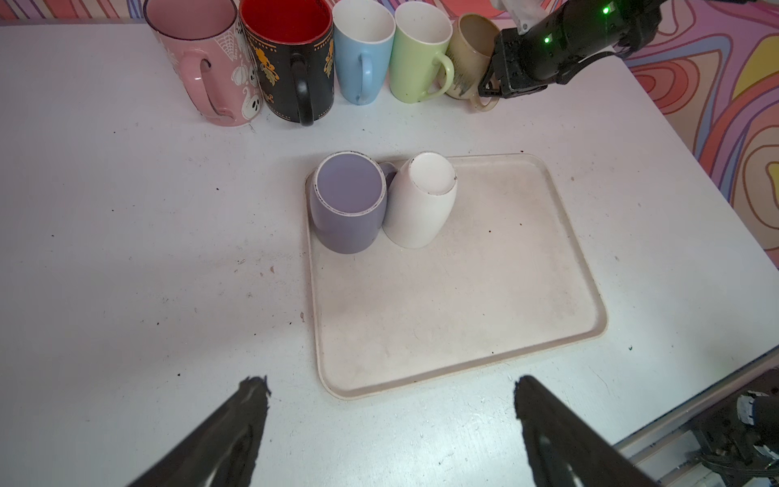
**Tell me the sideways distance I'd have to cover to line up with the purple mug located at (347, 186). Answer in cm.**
Should be 4.2 cm left.

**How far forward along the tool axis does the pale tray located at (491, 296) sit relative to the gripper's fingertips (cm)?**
About 22.4 cm.

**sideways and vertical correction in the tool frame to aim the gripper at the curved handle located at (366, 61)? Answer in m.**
It's 0.027 m left and 0.120 m up in the gripper's frame.

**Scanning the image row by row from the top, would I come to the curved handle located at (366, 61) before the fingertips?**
Yes.

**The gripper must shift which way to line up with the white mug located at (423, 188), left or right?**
I'd say right.

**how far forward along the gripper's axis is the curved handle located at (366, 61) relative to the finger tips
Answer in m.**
0.331 m more.

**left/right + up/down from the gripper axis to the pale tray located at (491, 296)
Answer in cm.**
The sideways and vertical offset from the gripper's axis to the pale tray located at (491, 296) is 13.3 cm right and 13.5 cm down.

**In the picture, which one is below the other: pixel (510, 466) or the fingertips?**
In the picture, pixel (510, 466) is below the fingertips.

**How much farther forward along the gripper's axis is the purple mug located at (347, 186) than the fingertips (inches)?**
I'd say 8.3 in.

